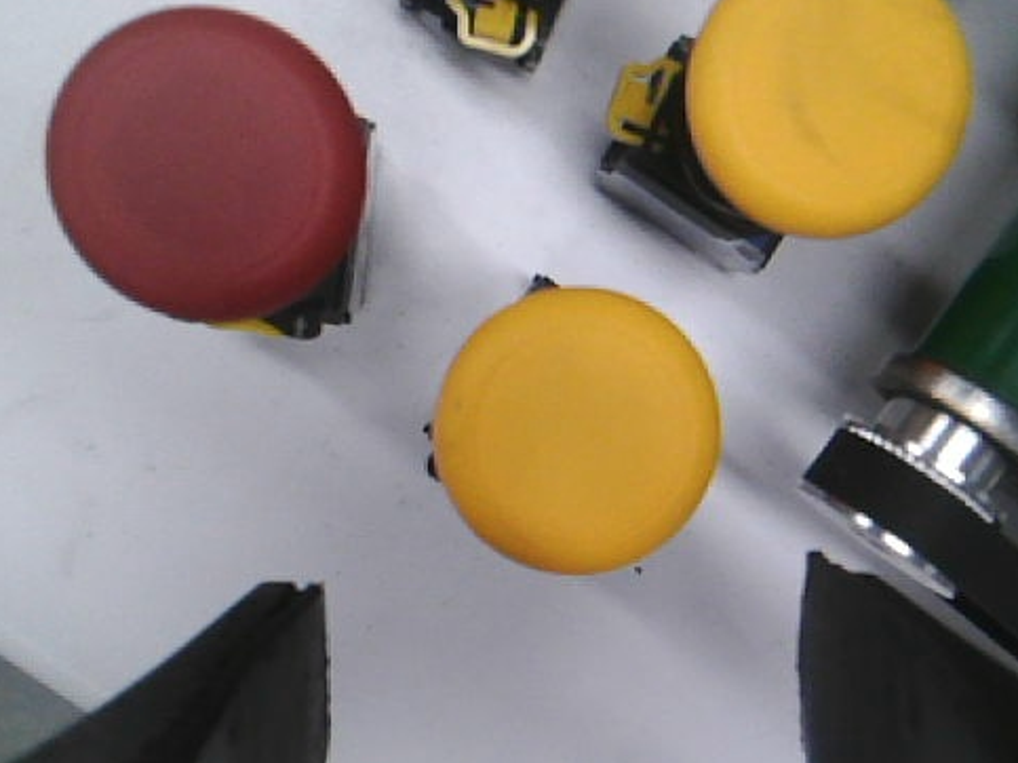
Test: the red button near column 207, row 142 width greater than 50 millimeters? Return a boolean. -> false
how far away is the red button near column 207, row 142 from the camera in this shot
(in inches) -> 5.0 inches
